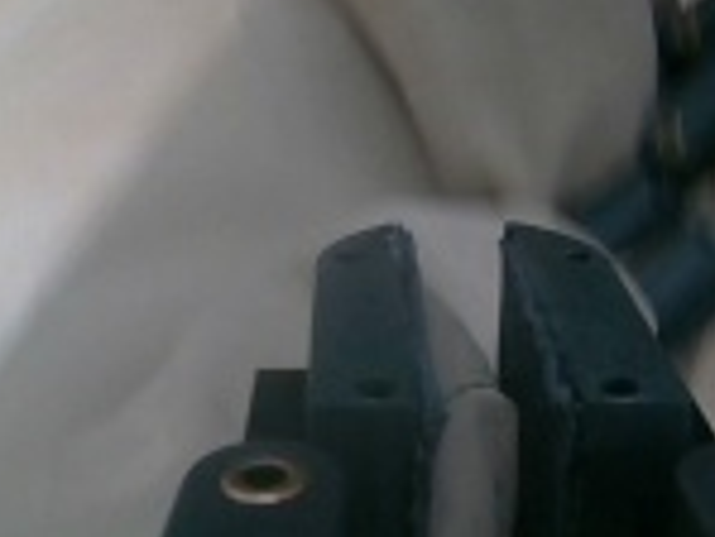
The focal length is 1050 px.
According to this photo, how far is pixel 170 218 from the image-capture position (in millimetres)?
228

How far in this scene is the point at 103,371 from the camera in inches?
7.98

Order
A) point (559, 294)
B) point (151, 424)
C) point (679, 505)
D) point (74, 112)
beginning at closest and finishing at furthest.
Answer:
point (679, 505), point (559, 294), point (151, 424), point (74, 112)

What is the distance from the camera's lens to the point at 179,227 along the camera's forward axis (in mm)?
227

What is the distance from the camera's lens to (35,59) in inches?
9.68

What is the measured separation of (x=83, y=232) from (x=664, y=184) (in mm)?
119

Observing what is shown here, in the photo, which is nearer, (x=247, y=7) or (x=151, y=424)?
(x=151, y=424)

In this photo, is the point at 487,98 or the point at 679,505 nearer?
the point at 679,505

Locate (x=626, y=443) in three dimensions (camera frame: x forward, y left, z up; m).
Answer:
(0.077, -0.020, -0.013)

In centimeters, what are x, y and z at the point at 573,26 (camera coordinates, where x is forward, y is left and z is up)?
(19.6, -4.1, 4.6)

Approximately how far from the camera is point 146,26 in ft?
0.86

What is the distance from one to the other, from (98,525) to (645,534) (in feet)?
0.41

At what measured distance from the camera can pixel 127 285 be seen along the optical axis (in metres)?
0.22

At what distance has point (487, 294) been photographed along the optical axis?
11.5cm

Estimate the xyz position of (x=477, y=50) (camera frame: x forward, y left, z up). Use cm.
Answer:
(20.2, -2.3, 4.2)

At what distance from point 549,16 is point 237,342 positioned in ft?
0.29

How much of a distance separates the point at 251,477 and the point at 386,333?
0.02 metres

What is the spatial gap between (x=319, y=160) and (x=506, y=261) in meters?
0.14

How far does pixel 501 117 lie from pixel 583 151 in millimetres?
17

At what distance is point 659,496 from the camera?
0.08 metres

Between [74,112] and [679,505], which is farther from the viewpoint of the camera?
[74,112]

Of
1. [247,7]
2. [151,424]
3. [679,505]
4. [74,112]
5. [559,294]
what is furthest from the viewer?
[247,7]

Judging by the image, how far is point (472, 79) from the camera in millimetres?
202
